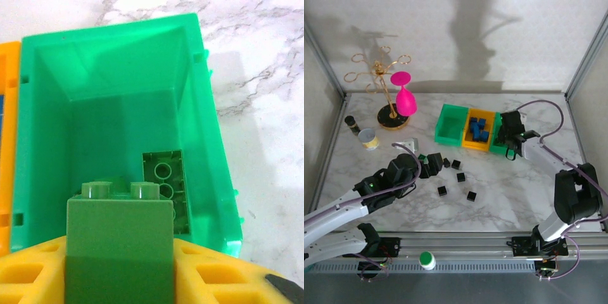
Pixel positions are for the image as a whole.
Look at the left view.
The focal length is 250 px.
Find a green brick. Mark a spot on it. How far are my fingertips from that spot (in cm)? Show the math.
Where the fingertips would meet: pixel (121, 250), depth ≈ 9.3 cm
Green brick: pixel (119, 237), depth ≈ 7.3 cm
Forward = object depth - fingertip depth = 7.3 - 9.3 = -2.0 cm
Right of the fingertips ≈ 0.0 cm
Down from the fingertips ≈ -1.1 cm
Total distance = √(forward² + right² + down²) = √((-2.0)² + 0.0² + (-1.1)²) = 2.3 cm
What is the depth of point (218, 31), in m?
0.244
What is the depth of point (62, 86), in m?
0.216
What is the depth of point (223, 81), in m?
0.229
